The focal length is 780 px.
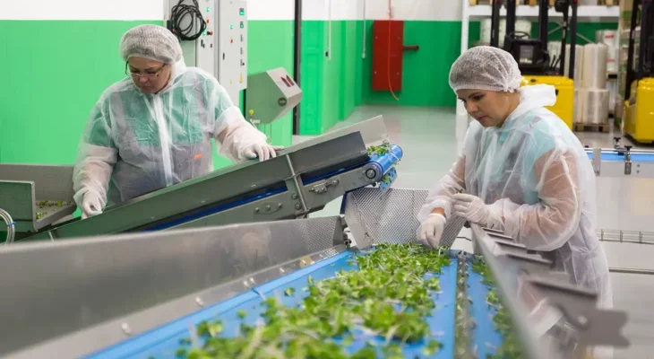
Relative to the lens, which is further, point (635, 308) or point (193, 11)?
point (193, 11)

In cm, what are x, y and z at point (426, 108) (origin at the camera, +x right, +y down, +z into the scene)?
(165, -117, 1280)

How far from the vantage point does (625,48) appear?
9797mm

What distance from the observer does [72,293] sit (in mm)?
1743

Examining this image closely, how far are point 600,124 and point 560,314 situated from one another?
8939mm

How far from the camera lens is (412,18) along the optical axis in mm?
13008

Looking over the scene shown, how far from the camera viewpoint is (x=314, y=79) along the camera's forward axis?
9.34 metres

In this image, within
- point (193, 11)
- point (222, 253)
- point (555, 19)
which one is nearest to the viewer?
point (222, 253)

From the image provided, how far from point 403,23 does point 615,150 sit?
9.24m

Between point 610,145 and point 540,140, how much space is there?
6673 millimetres

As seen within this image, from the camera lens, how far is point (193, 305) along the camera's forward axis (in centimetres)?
201

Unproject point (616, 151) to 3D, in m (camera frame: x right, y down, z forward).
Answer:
(1.52, -0.15, 4.09)

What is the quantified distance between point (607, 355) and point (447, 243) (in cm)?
119

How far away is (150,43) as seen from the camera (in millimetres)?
3127

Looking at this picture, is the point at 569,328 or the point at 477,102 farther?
the point at 477,102

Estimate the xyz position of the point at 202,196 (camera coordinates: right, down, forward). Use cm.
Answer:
(-49, 6, 302)

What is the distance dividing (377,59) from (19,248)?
464 inches

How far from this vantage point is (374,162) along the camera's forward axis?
2861 millimetres

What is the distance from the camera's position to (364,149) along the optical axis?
2869 millimetres

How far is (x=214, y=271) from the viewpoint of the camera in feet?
7.06

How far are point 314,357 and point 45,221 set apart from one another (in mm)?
1851

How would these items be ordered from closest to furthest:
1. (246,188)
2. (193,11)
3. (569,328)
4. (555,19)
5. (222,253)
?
1. (569,328)
2. (222,253)
3. (246,188)
4. (193,11)
5. (555,19)
